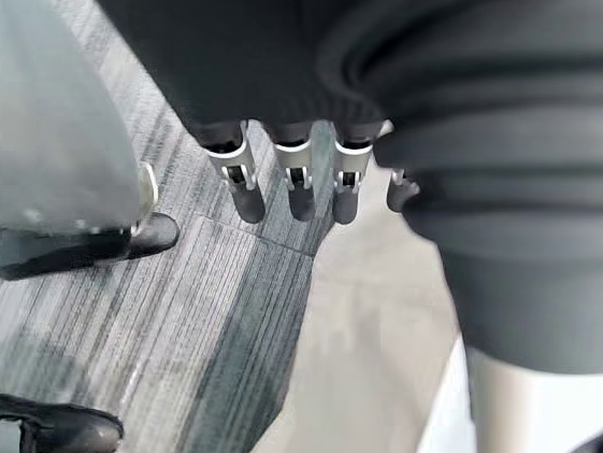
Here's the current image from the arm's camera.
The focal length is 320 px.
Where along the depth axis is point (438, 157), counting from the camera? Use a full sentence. The depth of point (438, 157) is 5.7 centimeters.
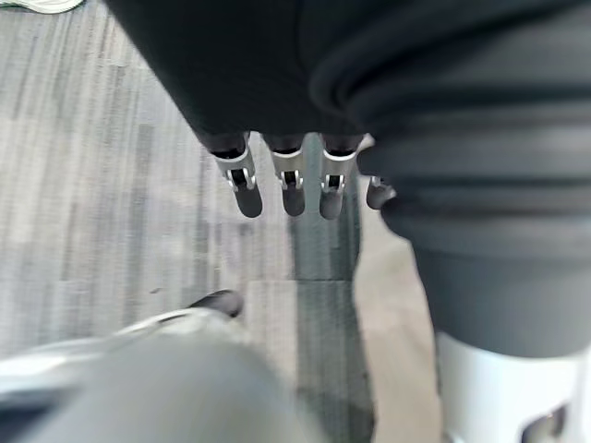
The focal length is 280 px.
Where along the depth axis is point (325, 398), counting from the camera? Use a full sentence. The depth of point (325, 398) is 56.5 centimeters.
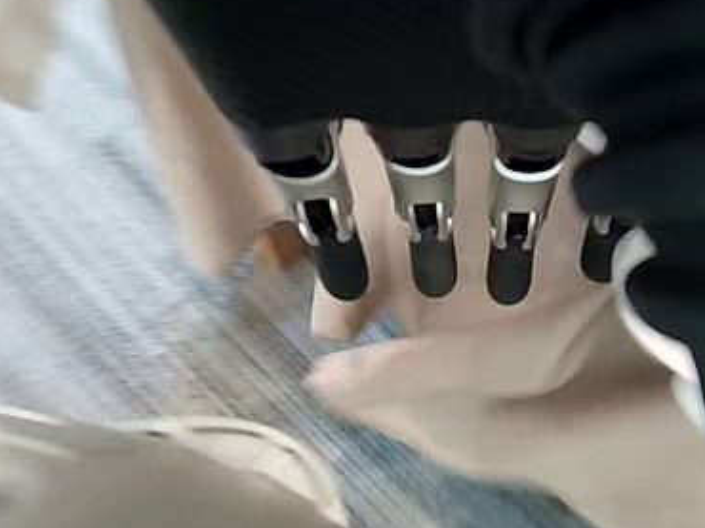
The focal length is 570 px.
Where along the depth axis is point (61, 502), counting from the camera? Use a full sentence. The depth of point (61, 502) is 16.8 centimeters.
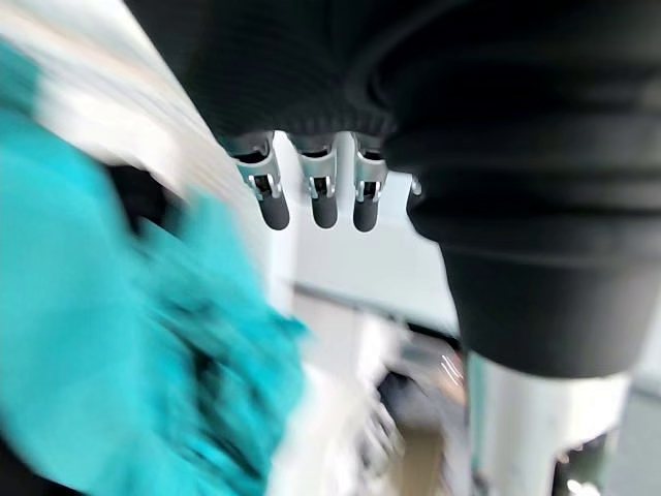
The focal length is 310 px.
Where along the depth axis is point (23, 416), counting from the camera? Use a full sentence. The depth of point (23, 416) is 12.4 centimeters.
